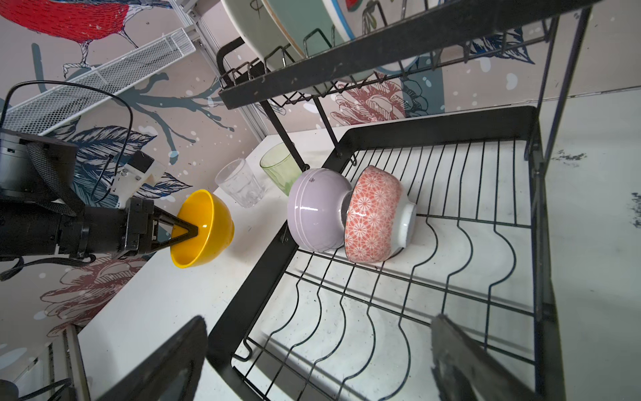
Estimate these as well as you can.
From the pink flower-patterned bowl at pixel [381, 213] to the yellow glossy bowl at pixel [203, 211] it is 30 centimeters.
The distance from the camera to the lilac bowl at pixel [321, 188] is 28 centimeters.
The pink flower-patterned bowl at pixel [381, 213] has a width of 7 centimeters.
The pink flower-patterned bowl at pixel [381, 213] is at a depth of 23 centimeters.
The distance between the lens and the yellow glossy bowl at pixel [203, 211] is 38 centimeters.
